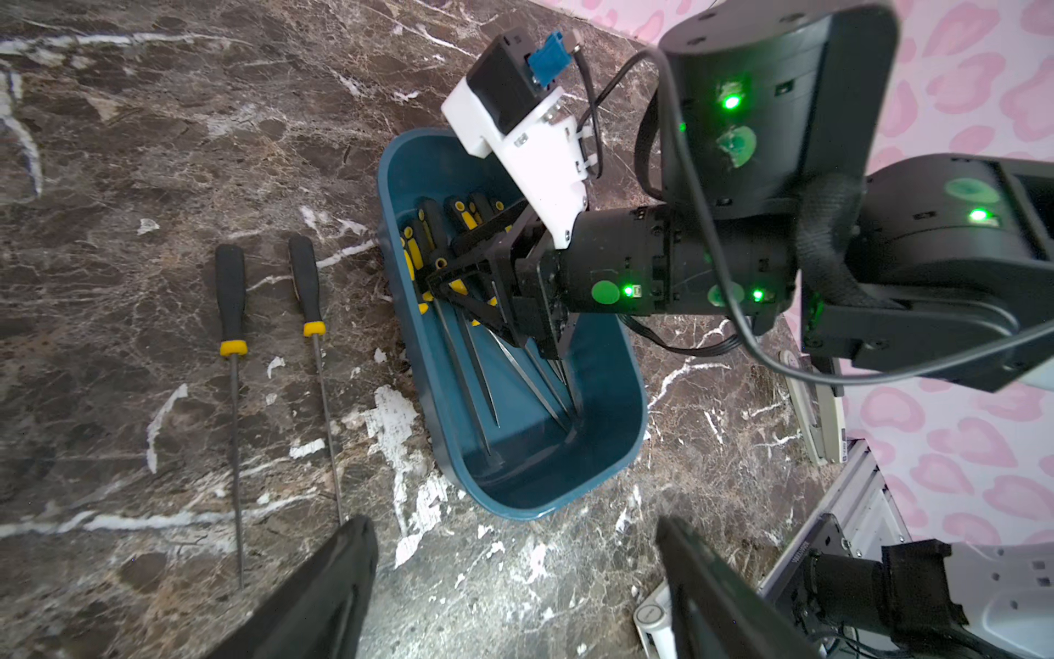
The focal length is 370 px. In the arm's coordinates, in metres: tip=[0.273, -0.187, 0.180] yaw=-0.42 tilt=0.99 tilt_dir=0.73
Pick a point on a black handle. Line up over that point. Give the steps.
Black handle: at (302, 250)
Spot straight below the gripper: (370, 513)
Offset right in the image: about -0.067 m
Offset up in the image: about 0.145 m
Image right, in the arm's axes = (cos(yaw), sin(yaw)) = (cos(-0.42), sin(-0.42)) = (0.913, -0.408)
Image up, in the arm's axes = (-sin(yaw), cos(yaw)) = (0.408, 0.913)
Move = offset right * image right + offset up * image up = -0.067 * (0.913, -0.408) + 0.145 * (0.408, 0.913) = (-0.002, 0.160) m
Target = tip + move = (0.273, -0.187) + (-0.002, 0.160) = (0.271, -0.027) m
Length of the move = sqrt((-0.002)^2 + 0.160^2) = 0.160 m
Lined up already (within 0.02 m)? 0.160 >= 0.02, so no
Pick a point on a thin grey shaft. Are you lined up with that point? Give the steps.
Thin grey shaft: at (316, 344)
Spot straight below the gripper: (370, 513)
Offset right in the image: about -0.048 m
Offset up in the image: about 0.093 m
Image right, in the arm's axes = (cos(yaw), sin(yaw)) = (cos(-0.42), sin(-0.42)) = (0.913, -0.408)
Image up, in the arm's axes = (-sin(yaw), cos(yaw)) = (0.408, 0.913)
Move = offset right * image right + offset up * image up = -0.048 * (0.913, -0.408) + 0.093 * (0.408, 0.913) = (-0.006, 0.104) m
Target = tip + move = (0.273, -0.187) + (-0.006, 0.104) = (0.267, -0.083) m
Length of the move = sqrt((-0.006)^2 + 0.104^2) = 0.104 m
Lined up (within 0.02 m)? 0.104 >= 0.02, so no
